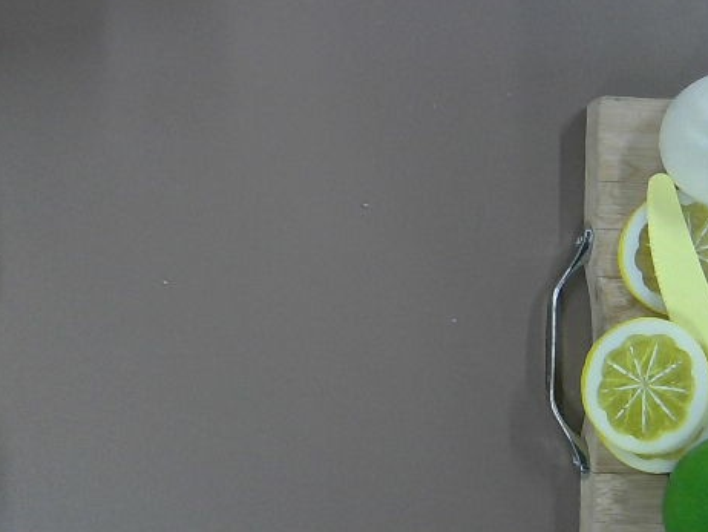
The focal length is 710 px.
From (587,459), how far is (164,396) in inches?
7.66

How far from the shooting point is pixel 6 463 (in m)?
0.321

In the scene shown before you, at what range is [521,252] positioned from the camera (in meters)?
0.339

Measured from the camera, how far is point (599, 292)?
1.083 ft

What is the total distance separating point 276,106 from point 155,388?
142 millimetres

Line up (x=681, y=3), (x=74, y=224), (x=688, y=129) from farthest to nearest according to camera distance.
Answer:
(x=681, y=3)
(x=74, y=224)
(x=688, y=129)

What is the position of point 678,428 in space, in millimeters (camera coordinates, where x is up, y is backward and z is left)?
(-69, -310, -138)

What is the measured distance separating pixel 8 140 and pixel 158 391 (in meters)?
0.135

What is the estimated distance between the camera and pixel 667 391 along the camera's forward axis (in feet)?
1.022

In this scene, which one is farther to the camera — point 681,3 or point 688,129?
point 681,3

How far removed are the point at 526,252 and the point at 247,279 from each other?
5.19 inches

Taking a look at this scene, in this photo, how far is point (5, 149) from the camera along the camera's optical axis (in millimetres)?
322

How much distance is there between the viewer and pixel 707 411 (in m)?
0.313

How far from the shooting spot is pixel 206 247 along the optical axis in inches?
12.92

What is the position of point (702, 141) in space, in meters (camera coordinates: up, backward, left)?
(0.052, -0.301, -0.146)

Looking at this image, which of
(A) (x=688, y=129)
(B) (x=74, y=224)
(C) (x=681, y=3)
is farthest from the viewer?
(C) (x=681, y=3)

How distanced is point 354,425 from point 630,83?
0.210 m

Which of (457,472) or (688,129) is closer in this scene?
(688,129)

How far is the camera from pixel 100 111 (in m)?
0.325

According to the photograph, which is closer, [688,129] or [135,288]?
[688,129]

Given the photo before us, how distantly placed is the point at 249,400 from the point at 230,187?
0.324 feet

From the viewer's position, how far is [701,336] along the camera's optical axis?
320mm

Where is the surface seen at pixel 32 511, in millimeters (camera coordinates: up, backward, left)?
(-110, -322, 144)
